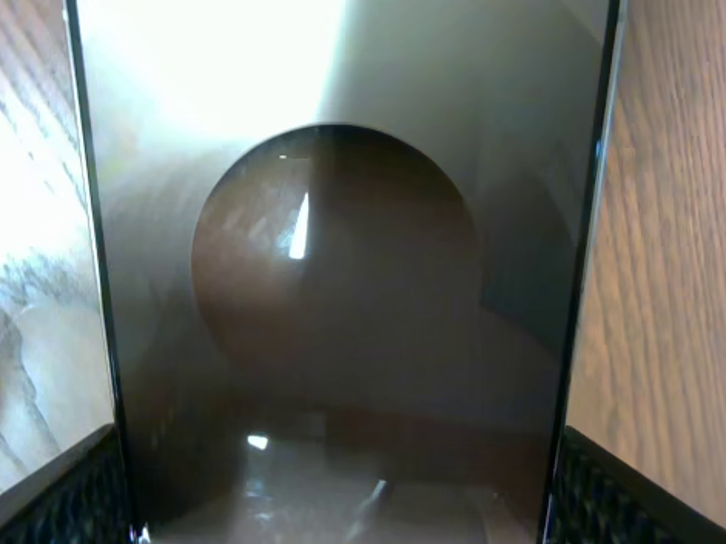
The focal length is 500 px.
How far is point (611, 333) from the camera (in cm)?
29.7
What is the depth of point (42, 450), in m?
0.22
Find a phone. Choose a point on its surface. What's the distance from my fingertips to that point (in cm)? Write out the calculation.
Where the fingertips would meet: at (344, 455), depth ≈ 9.5 cm
Phone: at (342, 153), depth ≈ 7.6 cm
Ahead = object depth - fingertip depth = 7.6 - 9.5 = -1.9 cm
Right of the fingertips ≈ 0.0 cm
Down from the fingertips ≈ -5.3 cm
Straight-line distance = √(ahead² + right² + down²) = √((-1.9)² + 0.0² + (-5.3)²) = 5.6 cm
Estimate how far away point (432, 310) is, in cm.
8.2
